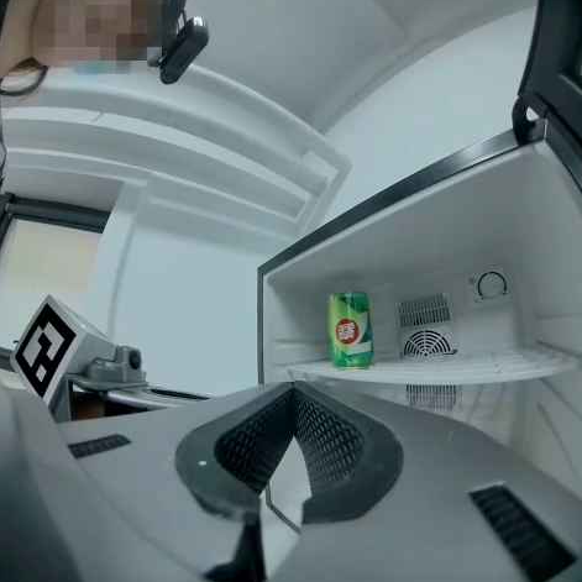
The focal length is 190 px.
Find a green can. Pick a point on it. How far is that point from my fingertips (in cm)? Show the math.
Where the fingertips would meet: at (284, 380), depth ≈ 10.7 cm
Green can: at (349, 309), depth ≈ 25.0 cm
Forward = object depth − fingertip depth = 25.0 − 10.7 = 14.3 cm
Right of the fingertips ≈ 8.0 cm
Down from the fingertips ≈ -3.0 cm
Total distance = √(forward² + right² + down²) = √(14.3² + 8.0² + (-3.0)²) = 16.7 cm
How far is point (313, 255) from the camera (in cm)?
23.4
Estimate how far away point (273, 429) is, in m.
0.083
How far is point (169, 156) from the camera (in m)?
0.766
